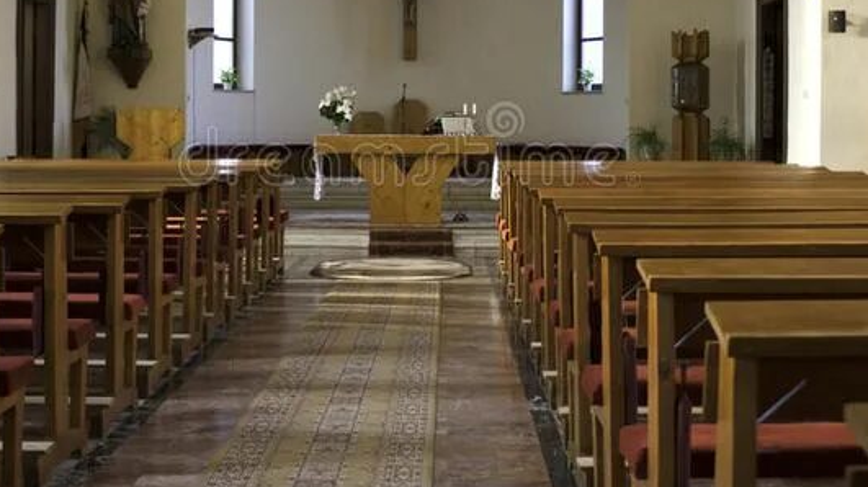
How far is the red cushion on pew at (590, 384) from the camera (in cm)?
334.6
